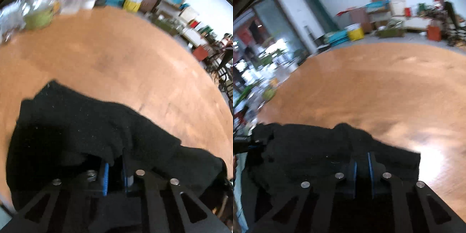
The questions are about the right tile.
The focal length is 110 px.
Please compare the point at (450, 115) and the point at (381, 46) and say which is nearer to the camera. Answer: the point at (450, 115)
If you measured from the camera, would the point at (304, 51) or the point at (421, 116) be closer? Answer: the point at (421, 116)
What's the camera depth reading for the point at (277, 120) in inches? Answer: about 15.4 inches
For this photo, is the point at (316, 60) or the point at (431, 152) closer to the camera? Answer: the point at (431, 152)
